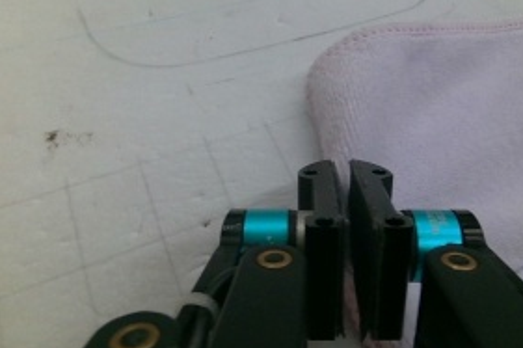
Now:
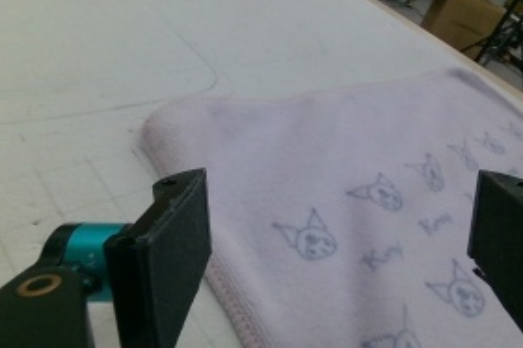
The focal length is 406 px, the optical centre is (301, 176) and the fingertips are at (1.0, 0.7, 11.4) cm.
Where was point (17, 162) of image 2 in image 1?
[184, 127]
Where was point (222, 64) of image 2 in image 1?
out of view
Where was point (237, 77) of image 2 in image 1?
out of view
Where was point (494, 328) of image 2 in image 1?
out of view
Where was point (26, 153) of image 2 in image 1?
[194, 113]
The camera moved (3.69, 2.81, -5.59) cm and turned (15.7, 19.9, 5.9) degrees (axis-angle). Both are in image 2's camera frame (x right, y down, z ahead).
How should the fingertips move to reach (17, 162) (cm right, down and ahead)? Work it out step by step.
In image 1: (184, 127)
Lens distortion: small
Corrected for the turn = (184, 127) rotated by (-15.7, -19.9, -5.9) degrees = (4, 265)
Shift in y = 265 - 162 = 103 px
Pixels from centre = 265 - 176 = 89 px
Depth = (focal length * move down - pixels from centre * move ahead) / shift = (406 * 2.81 - 89 * (-5.59)) / 103 = (1140.86 - (-497.51)) / 103 = 1638.37 / 103 = 15.9 cm
Right of the camera ≈ -11.3 cm
Down from the camera ≈ -0.6 cm
Offset = (right, down, depth) - fingertips = (-11.3, -0.6, 15.9) - (1.0, 0.7, 11.4) = (-12.3, -1.3, 4.5) cm
If I closed now, would that point be between the fingertips? no
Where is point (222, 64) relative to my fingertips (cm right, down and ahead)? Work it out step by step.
In image 1: out of view, so can't triangulate
Depth by eye ≈ 27.3 cm
Right of the camera = (x - centre x) * depth / focal length = (222 - 301) * 27.3 / 406 = -5.3 cm
Down from the camera = (y - centre y) * depth / focal length = (64 - 176) * 27.3 / 406 = -7.5 cm
Offset = (right, down, depth) - fingertips = (-5.3, -7.5, 27.3) - (1.0, 0.7, 11.4) = (-6.3, -8.2, 15.9) cm
If I closed now, would that point be between the fingertips? no
